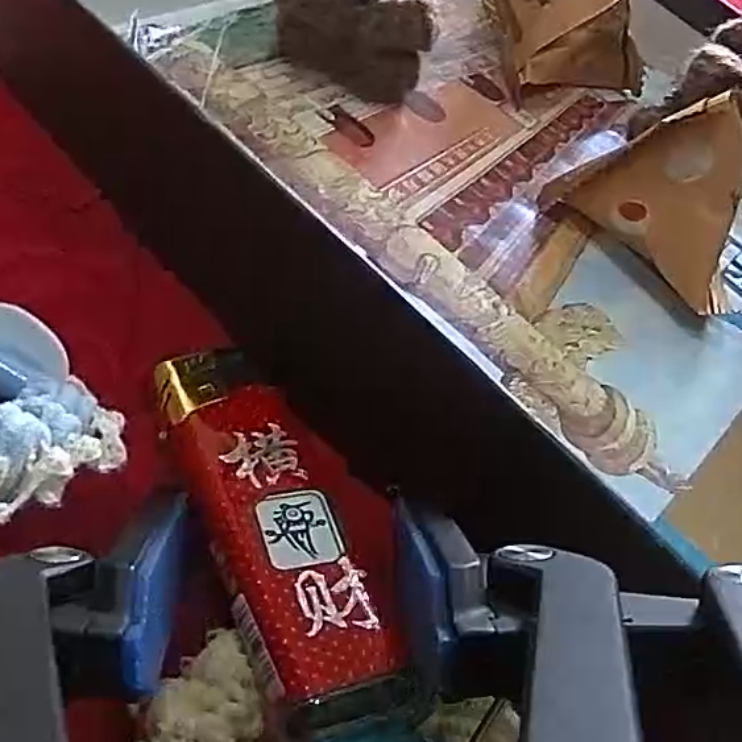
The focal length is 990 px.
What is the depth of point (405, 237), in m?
0.23
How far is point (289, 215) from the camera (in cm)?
17.7
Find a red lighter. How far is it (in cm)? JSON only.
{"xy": [314, 624], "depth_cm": 12.8}
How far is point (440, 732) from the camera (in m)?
0.13
